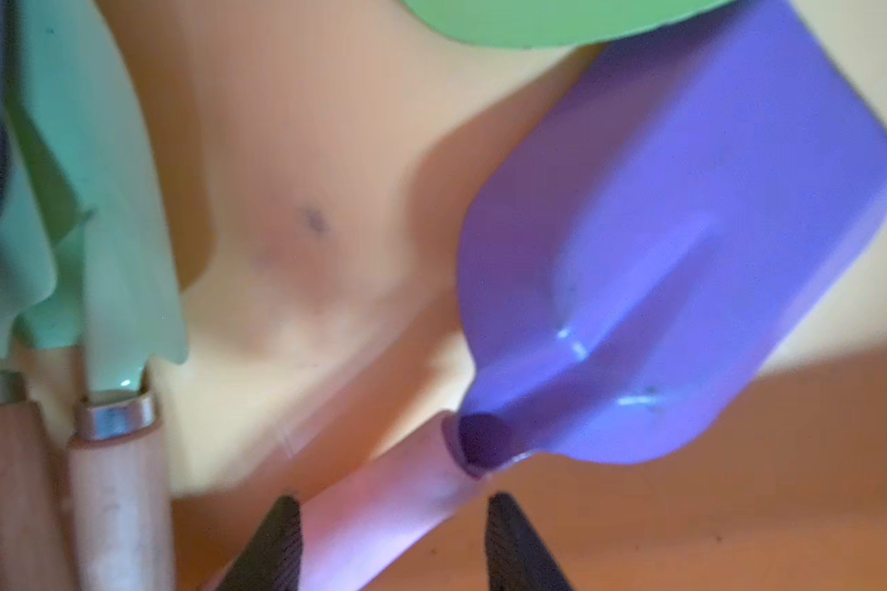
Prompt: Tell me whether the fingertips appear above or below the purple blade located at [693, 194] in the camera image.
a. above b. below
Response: b

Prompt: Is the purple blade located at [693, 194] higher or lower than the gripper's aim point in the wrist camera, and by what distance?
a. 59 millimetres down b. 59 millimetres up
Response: b

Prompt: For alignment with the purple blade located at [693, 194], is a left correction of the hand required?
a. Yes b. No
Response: b

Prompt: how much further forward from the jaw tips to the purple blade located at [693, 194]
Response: 18 millimetres

